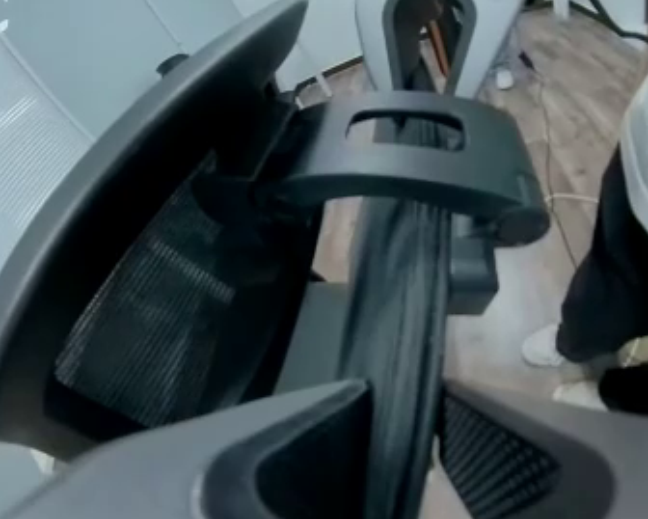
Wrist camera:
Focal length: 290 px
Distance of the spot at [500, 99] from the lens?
1.638 m
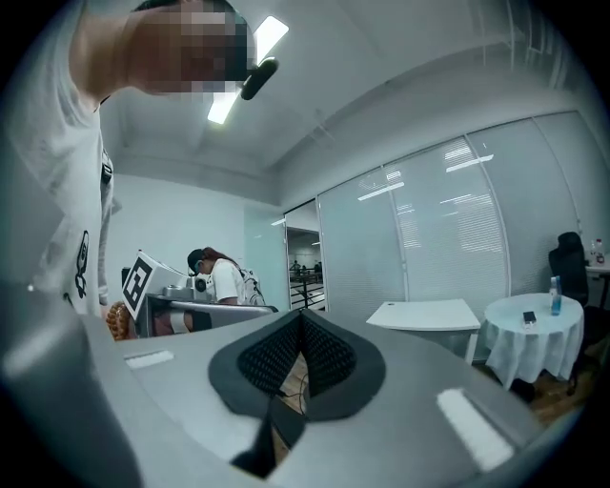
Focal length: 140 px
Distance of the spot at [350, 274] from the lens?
2.152 m
